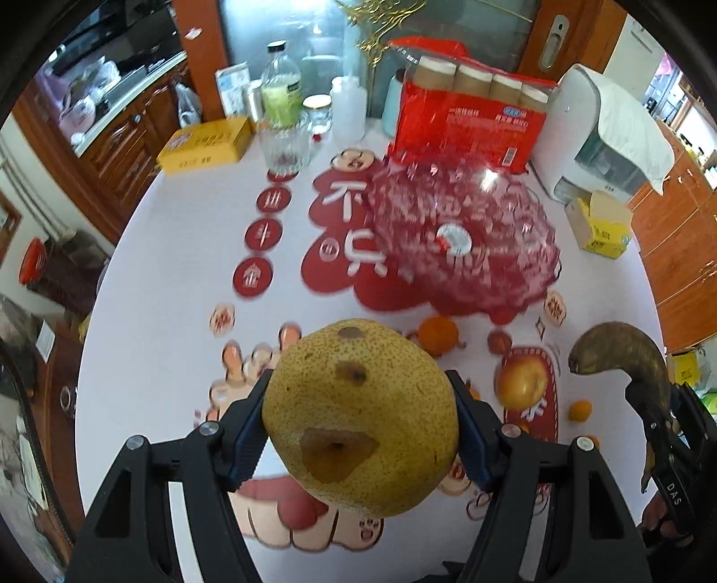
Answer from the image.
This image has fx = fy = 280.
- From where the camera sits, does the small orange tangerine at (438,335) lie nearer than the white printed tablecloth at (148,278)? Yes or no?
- yes
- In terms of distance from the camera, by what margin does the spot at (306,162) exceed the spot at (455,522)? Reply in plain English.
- The gap is 7.3 inches.
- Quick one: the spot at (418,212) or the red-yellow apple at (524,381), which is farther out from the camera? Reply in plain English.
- The more distant is the spot at (418,212).
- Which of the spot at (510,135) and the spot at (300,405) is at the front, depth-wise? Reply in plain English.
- The spot at (300,405) is closest.
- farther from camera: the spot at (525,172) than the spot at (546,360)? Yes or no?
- yes
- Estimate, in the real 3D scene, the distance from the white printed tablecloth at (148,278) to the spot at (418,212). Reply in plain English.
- ~16.6 inches
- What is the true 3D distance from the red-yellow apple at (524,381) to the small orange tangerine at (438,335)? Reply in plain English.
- About 4.3 inches, straight-line.
